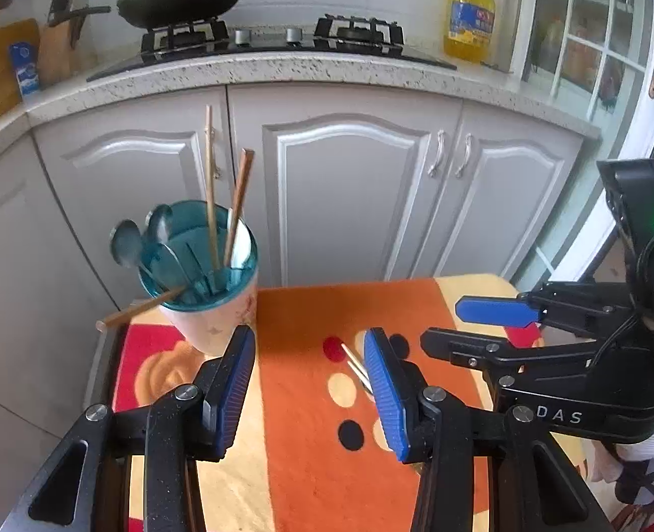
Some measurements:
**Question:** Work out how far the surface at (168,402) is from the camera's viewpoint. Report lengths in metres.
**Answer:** 0.071 metres

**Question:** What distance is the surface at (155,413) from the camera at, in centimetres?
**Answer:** 6.5 centimetres

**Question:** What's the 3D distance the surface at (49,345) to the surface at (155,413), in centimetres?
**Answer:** 71.2 centimetres

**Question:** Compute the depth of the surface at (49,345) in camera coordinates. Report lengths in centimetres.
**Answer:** 46.5 centimetres

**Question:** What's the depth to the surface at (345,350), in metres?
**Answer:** 0.360 metres

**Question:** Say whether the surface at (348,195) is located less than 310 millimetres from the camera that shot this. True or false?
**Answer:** False

